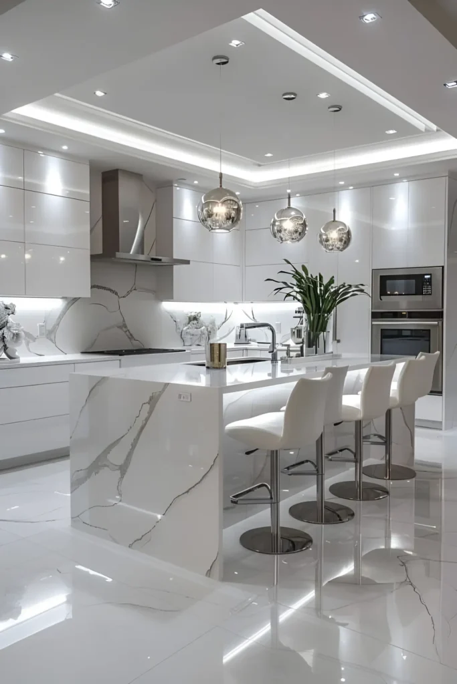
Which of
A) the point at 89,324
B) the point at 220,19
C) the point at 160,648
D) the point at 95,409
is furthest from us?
the point at 89,324

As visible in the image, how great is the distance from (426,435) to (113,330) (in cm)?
340

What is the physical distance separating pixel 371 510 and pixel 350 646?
162 centimetres

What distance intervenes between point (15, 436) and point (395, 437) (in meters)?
3.09

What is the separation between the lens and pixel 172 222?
6.55m

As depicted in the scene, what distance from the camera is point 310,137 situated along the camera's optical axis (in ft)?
18.1

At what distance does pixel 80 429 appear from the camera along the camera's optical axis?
11.1 feet

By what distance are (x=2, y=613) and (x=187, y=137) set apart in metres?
4.32

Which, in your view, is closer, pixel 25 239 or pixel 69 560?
pixel 69 560

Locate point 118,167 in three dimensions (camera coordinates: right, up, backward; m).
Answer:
(-1.08, 1.72, -5.83)

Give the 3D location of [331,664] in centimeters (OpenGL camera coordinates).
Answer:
(36, -115, -210)

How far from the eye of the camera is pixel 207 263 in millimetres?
7016

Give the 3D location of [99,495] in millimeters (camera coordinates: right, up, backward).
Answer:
(-721, -861, -3318)

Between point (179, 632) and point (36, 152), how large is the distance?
4.19 metres

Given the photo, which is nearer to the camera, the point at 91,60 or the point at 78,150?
the point at 91,60

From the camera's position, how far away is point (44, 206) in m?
5.18

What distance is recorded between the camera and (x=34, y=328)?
5570mm

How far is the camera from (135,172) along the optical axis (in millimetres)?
6047

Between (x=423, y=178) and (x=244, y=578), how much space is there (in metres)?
4.78

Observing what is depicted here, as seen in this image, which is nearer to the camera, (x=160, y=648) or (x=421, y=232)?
(x=160, y=648)

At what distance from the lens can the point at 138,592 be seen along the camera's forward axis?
2.65 m

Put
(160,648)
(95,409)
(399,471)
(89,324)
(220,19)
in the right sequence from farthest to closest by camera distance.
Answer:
(89,324), (399,471), (95,409), (220,19), (160,648)

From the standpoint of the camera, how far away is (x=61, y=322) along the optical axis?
5789mm
